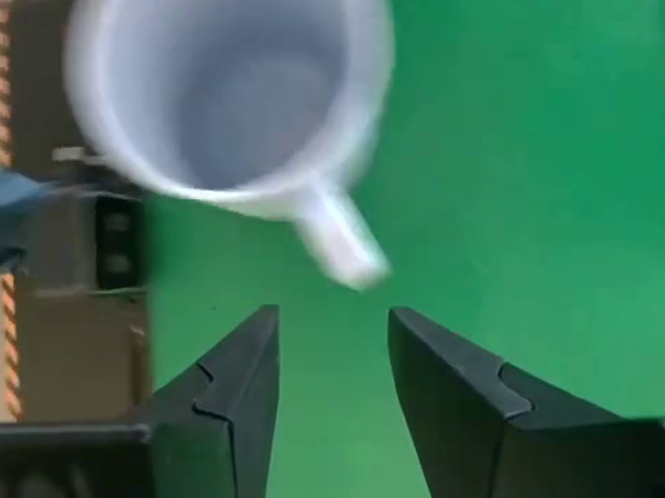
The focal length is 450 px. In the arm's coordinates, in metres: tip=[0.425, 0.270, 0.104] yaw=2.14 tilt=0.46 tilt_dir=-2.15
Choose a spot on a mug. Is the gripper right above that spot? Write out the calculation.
Mug: pixel (168, 74)
Going straight down, the gripper lands at: (371, 301)
Gap right in the picture ≈ -0.070 m
Gap up in the picture ≈ 0.087 m
Picture right, in the arm's axes = (cos(yaw), sin(yaw)) = (cos(2.14), sin(2.14)) = (-0.539, 0.842)
Picture up, in the arm's axes = (-sin(yaw), cos(yaw)) = (-0.842, -0.539)
Move = gap right × picture right + gap up × picture up = -0.070 × (-0.539, 0.842) + 0.087 × (-0.842, -0.539) = (-0.036, -0.106) m
New position = tip + move = (0.425, 0.270) + (-0.036, -0.106) = (0.389, 0.164) m
Distance to move = √((-0.036)² + (-0.106)²) = 0.112 m
Lined up (within 0.02 m)? 0.112 ≥ 0.02, so no
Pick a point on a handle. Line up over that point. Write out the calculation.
Handle: pixel (337, 235)
Going straight down, the gripper lands at: (371, 301)
Gap right in the picture ≈ -0.005 m
Gap up in the picture ≈ 0.024 m
Picture right, in the arm's axes = (cos(yaw), sin(yaw)) = (cos(2.14), sin(2.14)) = (-0.539, 0.842)
Picture up, in the arm's axes = (-sin(yaw), cos(yaw)) = (-0.842, -0.539)
Move = gap right × picture right + gap up × picture up = -0.005 × (-0.539, 0.842) + 0.024 × (-0.842, -0.539) = (-0.018, -0.017) m
New position = tip + move = (0.425, 0.270) + (-0.018, -0.017) = (0.407, 0.253) m
Distance to move = √((-0.018)² + (-0.017)²) = 0.025 m
Lined up to begin with (within 0.02 m)? 0.025 ≥ 0.02, so no
